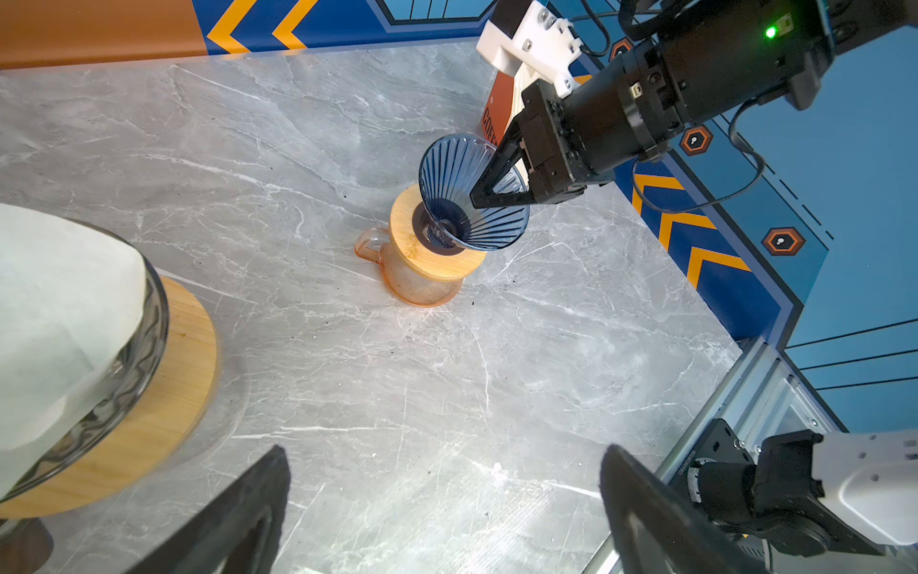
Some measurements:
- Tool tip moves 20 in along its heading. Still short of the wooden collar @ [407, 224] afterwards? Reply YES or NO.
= NO
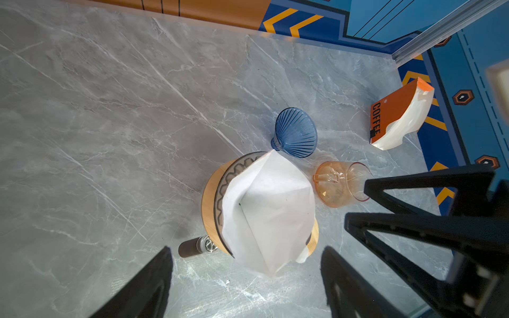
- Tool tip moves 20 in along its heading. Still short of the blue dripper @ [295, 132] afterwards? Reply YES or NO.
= NO
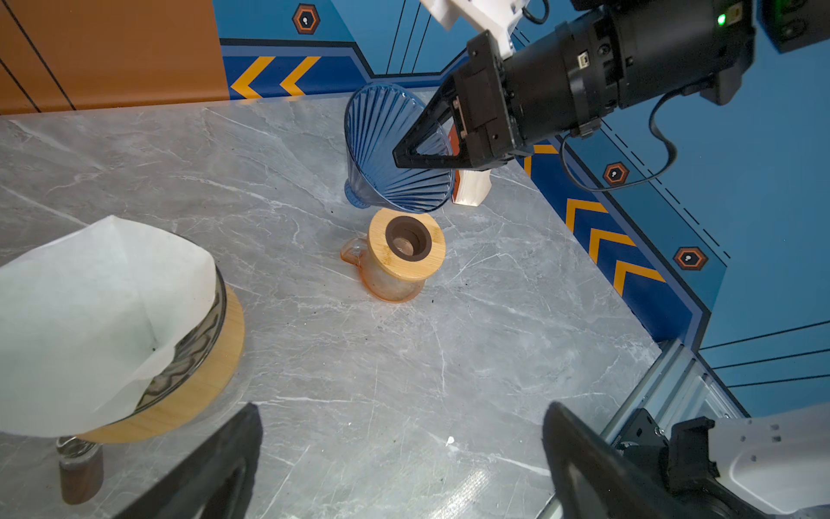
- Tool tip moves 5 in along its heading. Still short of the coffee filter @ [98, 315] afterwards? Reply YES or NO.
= NO
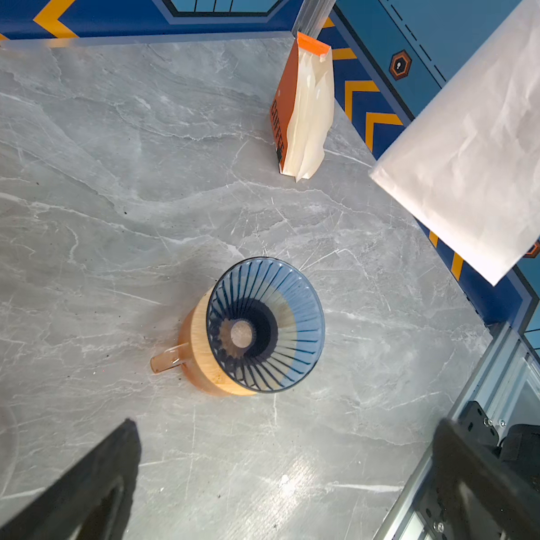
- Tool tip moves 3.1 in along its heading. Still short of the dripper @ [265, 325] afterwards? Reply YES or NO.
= YES
